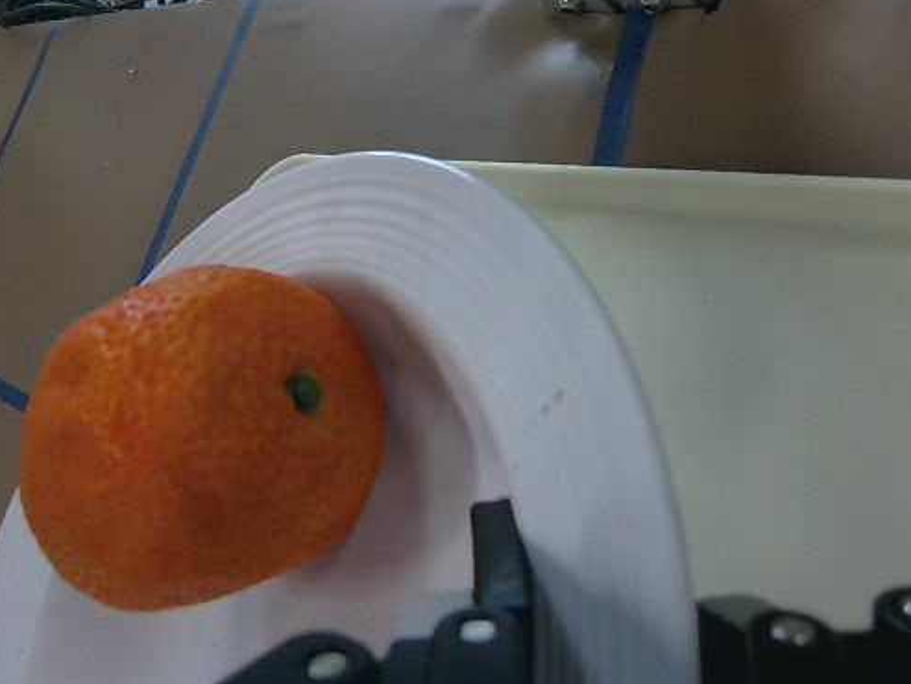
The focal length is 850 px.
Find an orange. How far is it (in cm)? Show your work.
Position in the image: (207, 422)
Opposite edges: (22, 500), (371, 369)
Apparent size = sqrt((371 - 22)^2 + (500 - 369)^2) = 373 px
True size ≈ 7.3 cm
Depth = focal length * true size / apparent size = 850 * 7.3 / 373 = 16.6 cm
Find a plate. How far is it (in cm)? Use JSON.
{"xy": [510, 385], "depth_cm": 13.7}
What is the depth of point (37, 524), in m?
0.167
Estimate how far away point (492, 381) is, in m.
0.140
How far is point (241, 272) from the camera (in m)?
0.180
